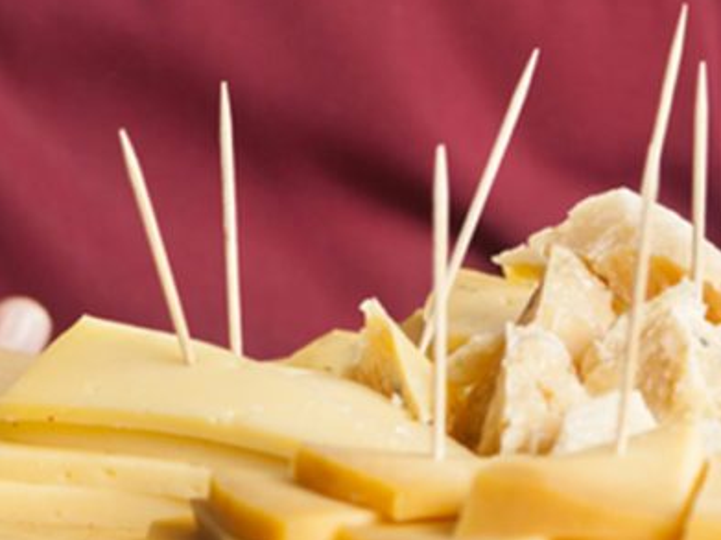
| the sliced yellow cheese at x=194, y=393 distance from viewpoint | 25.4 inches |
